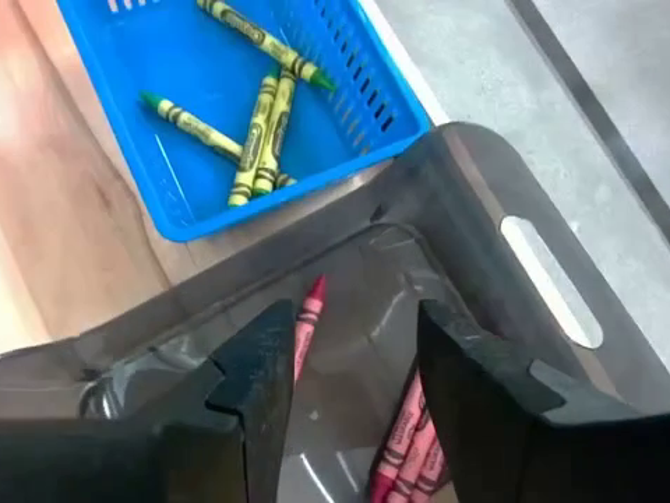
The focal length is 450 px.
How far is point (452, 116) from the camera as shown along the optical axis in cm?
125.6

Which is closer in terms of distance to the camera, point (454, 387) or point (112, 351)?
point (454, 387)

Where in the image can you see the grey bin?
(493, 197)

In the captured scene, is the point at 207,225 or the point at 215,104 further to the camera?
the point at 215,104

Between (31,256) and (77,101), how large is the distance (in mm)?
79

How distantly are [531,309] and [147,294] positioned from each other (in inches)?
6.52

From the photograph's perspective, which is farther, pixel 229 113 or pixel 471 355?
pixel 229 113

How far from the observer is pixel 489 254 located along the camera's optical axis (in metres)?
0.193

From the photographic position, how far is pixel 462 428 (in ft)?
0.271

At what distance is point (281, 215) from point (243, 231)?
0.019 m

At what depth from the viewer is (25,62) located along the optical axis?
217mm

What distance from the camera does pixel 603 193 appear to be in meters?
1.286

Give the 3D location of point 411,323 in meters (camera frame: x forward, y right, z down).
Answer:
(0.221, 0.037, 0.035)

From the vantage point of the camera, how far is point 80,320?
0.194 m

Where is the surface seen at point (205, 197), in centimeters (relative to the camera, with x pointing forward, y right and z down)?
(21.4, -6.1, -2.6)

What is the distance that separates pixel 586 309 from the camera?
0.549 feet

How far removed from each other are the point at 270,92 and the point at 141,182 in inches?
3.71

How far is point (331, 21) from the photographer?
21.0 centimetres
